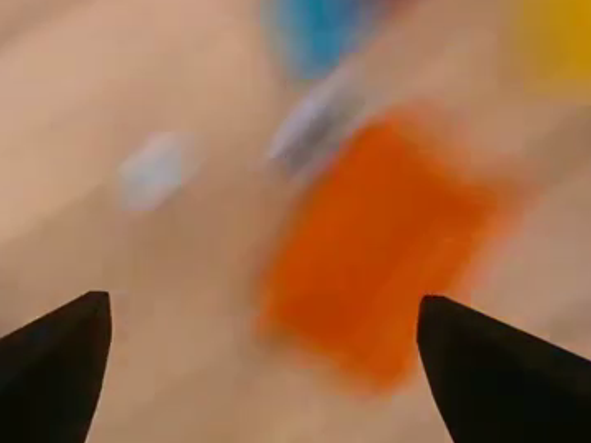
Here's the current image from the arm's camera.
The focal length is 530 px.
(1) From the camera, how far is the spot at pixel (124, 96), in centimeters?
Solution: around 30.2 centimeters
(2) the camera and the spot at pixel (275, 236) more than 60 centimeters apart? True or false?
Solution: false
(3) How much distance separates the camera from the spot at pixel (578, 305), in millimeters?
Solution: around 446 millimeters
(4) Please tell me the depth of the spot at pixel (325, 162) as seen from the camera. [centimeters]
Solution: around 35.3 centimeters
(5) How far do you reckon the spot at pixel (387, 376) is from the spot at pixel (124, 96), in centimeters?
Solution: around 26.7 centimeters
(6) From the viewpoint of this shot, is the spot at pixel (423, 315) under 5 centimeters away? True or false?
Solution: false
